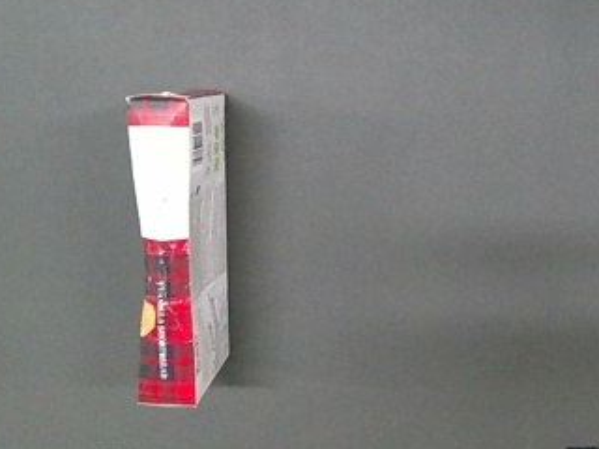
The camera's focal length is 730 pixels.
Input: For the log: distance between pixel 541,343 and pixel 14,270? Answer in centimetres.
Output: 41.1 centimetres
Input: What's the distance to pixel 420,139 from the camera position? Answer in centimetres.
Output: 53.0 centimetres
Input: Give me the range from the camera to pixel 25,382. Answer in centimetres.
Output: 60.8 centimetres
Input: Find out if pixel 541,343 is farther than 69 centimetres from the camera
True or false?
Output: false
